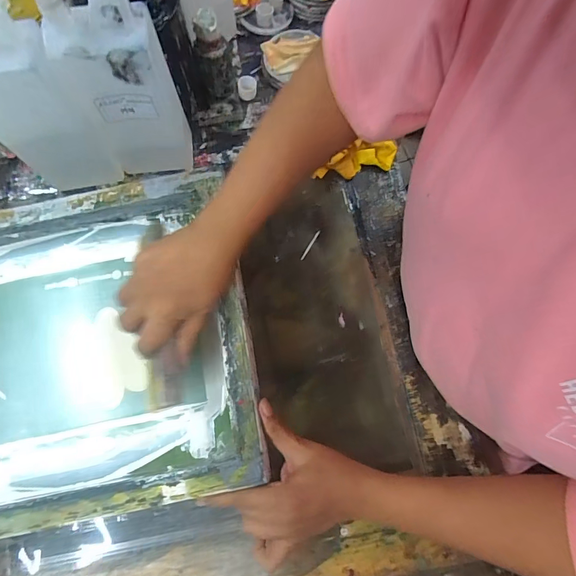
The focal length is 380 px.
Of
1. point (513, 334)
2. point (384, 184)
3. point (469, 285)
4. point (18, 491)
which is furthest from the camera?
point (384, 184)

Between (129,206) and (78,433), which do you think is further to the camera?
(129,206)

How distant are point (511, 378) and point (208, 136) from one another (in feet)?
1.57

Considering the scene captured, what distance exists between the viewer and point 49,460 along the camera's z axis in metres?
0.40

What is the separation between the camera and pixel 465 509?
343mm

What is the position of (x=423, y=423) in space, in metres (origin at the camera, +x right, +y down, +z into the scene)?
(0.156, 0.156, 0.432)

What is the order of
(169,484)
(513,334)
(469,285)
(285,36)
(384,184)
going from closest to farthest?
1. (513,334)
2. (469,285)
3. (169,484)
4. (384,184)
5. (285,36)

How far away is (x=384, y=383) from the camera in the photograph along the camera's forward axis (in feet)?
1.86

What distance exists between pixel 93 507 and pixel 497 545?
36.8 centimetres

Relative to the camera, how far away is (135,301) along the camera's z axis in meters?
0.35

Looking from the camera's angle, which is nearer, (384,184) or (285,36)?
(384,184)

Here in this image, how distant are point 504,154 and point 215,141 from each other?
40.7 cm

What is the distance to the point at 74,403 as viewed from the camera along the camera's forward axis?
1.385ft

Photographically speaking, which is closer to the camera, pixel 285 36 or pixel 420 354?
pixel 420 354

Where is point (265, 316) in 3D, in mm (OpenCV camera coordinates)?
(-49, 63, 823)

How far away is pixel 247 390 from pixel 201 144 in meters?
0.36

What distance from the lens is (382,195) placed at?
20.35 inches

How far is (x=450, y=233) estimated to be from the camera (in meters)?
0.30

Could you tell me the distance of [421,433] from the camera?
0.43 m

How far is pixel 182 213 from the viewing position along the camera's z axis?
478 millimetres

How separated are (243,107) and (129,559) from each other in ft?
1.90

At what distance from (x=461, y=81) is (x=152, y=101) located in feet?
1.01

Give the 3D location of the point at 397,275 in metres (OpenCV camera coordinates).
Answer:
(0.141, -0.016, 0.483)
